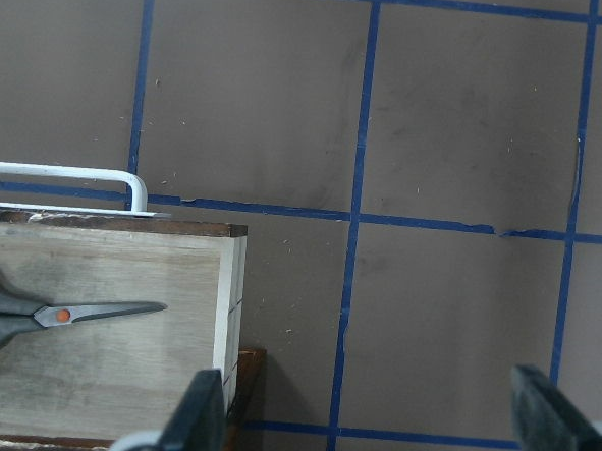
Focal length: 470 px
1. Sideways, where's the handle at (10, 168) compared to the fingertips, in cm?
26.0 cm to the left.
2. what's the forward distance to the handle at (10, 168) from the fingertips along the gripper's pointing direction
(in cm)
Around 21.0 cm.
